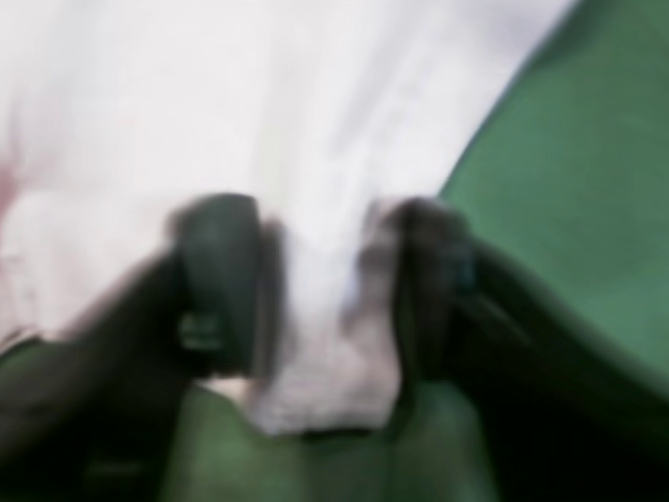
Which is nearest the camera out of the spot at pixel (x=190, y=233) and the spot at pixel (x=624, y=85)?
The spot at pixel (x=190, y=233) is closest.
depth from camera for the spot at pixel (x=235, y=330)
Approximately 4 in.
Along the viewing direction, how far away is the spot at pixel (x=613, y=150)?
Estimated at 4 in.
What's the range from the camera to the spot at pixel (x=532, y=155)?
Estimated at 4 in.
Relative to the camera, is the spot at pixel (x=647, y=13) nearer than the spot at pixel (x=93, y=344)? True or false?
False.
